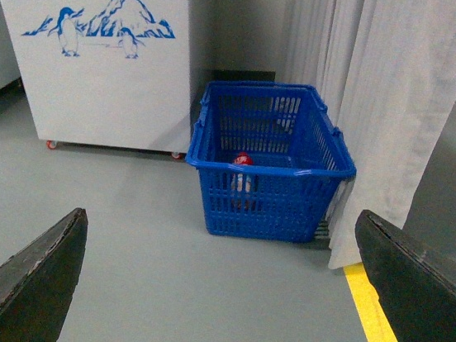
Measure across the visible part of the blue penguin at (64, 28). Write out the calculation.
True size: about 11.7 cm
Edge pixels: (62, 53), (66, 7)
Apparent size = sqrt((66 - 62)^2 + (53 - 7)^2) = 46 px
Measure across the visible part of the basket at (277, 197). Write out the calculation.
True size: about 32.0 cm
Edge pixels: (187, 154), (354, 167)
Apparent size = sqrt((354 - 187)^2 + (167 - 154)^2) = 168 px
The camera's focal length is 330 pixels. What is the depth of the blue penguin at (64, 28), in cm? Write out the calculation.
Depth = focal length * true size / apparent size = 330 * 11.7 / 46 = 83.9 cm
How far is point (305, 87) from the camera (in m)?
0.941
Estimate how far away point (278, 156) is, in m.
1.054
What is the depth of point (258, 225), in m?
0.760
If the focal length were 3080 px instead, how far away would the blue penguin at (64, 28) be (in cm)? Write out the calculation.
Depth = focal length * true size / apparent size = 3080 * 11.7 / 46 = 783.4 cm
